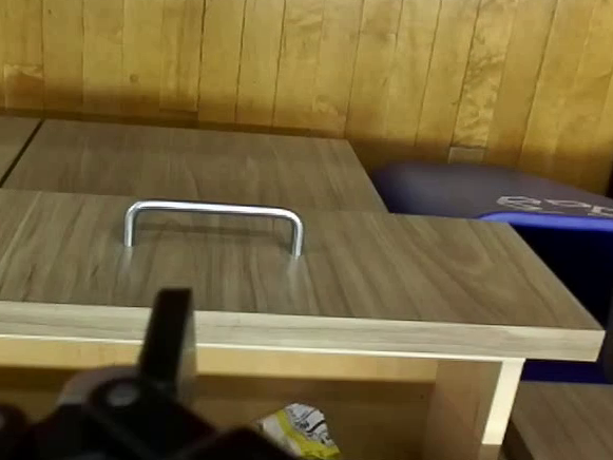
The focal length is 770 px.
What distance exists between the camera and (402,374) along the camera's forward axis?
540 mm

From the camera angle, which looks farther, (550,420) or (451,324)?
(550,420)

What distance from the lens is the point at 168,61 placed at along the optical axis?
1.166 meters

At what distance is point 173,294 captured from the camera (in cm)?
14.9

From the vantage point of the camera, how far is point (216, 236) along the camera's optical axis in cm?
48.2

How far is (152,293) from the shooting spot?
405mm

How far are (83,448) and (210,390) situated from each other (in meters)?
0.436

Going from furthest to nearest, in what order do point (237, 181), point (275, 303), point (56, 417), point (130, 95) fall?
point (130, 95) > point (237, 181) > point (275, 303) > point (56, 417)

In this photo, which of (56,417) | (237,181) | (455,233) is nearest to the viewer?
(56,417)

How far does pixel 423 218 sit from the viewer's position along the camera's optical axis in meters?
0.545

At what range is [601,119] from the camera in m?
1.275

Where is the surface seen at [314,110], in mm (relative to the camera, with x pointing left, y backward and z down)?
(-12, -1221, -188)

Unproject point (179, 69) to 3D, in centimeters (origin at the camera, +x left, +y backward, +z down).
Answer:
(19.4, -117.2, -24.5)

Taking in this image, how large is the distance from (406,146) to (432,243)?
0.767 metres

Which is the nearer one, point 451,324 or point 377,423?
point 451,324

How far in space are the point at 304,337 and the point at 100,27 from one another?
2.829ft

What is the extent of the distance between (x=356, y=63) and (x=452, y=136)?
7.80 inches

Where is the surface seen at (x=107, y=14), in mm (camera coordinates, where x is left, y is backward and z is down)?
(295, -1127, -318)

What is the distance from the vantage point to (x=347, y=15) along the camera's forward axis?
1173mm

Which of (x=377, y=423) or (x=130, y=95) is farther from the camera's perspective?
(x=130, y=95)

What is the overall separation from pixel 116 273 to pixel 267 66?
0.813 meters

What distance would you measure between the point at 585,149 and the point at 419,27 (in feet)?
1.132

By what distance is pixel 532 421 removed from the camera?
1.724ft
